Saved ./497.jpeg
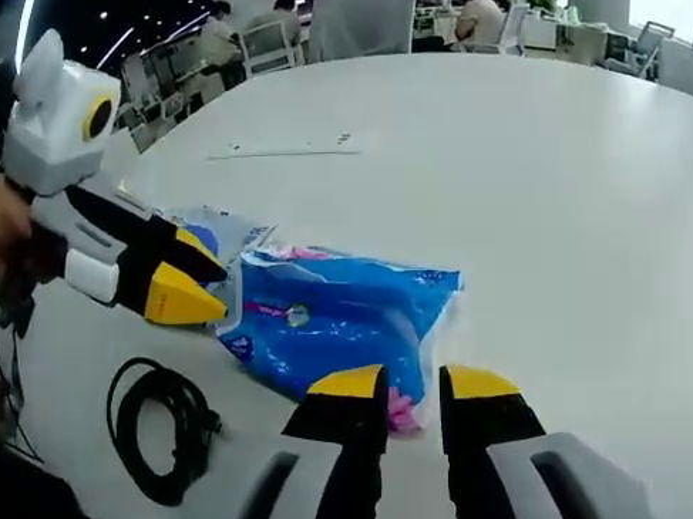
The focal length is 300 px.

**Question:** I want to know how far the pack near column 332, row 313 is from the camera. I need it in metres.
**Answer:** about 0.170 meters

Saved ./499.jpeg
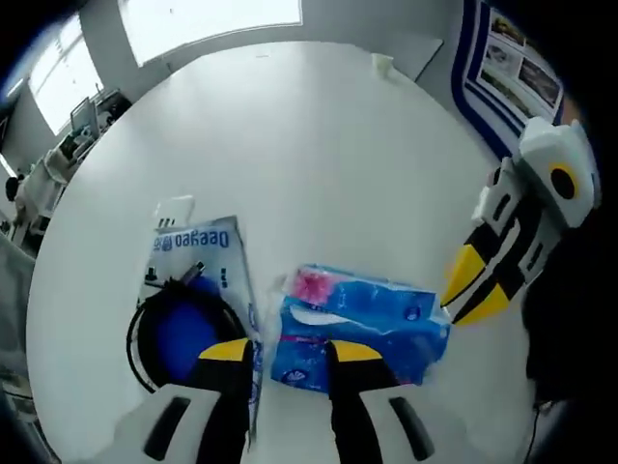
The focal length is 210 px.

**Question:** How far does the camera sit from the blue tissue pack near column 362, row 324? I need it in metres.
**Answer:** about 0.133 meters

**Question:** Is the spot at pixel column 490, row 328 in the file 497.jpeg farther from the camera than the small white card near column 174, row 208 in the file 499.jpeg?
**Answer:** no

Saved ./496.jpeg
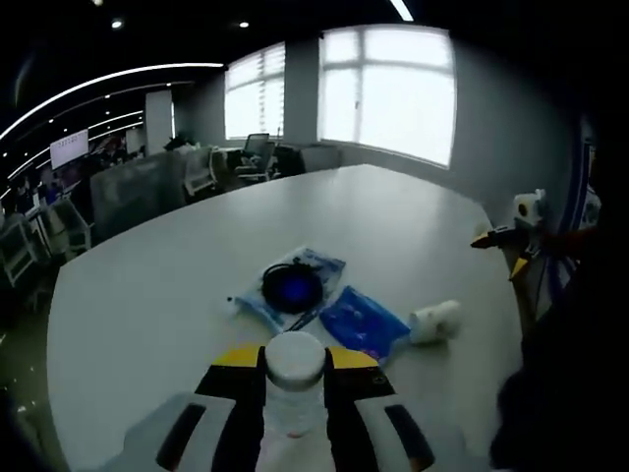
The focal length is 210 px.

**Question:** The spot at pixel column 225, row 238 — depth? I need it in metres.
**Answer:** about 0.548 meters

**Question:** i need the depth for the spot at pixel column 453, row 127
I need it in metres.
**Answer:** about 1.334 meters

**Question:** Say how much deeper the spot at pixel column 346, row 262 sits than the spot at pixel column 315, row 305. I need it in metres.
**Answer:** about 0.107 meters

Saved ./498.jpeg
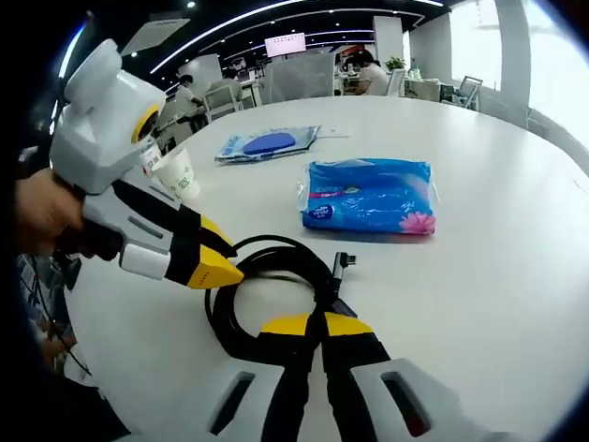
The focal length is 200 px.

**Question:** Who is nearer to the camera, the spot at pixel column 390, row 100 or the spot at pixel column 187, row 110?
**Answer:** the spot at pixel column 390, row 100

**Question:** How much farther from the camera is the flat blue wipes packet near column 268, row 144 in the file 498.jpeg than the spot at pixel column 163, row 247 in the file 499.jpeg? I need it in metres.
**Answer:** 0.180 meters

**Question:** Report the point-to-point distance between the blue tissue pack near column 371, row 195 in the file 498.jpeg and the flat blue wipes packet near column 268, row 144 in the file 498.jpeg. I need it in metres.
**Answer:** about 0.278 meters

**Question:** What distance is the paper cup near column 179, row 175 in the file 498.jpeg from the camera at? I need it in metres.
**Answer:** about 0.285 meters

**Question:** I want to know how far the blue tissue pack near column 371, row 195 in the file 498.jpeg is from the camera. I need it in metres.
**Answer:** about 0.191 meters

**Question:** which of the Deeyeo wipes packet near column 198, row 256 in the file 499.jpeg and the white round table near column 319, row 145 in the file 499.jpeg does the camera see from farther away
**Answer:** the white round table

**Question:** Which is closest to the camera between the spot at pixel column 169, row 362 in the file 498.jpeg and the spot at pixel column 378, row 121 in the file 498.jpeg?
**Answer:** the spot at pixel column 169, row 362 in the file 498.jpeg

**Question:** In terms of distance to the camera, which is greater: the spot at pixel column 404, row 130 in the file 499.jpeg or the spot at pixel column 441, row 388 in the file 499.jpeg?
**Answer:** the spot at pixel column 404, row 130 in the file 499.jpeg

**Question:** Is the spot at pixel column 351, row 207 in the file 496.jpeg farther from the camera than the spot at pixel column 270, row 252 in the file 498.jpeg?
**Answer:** yes

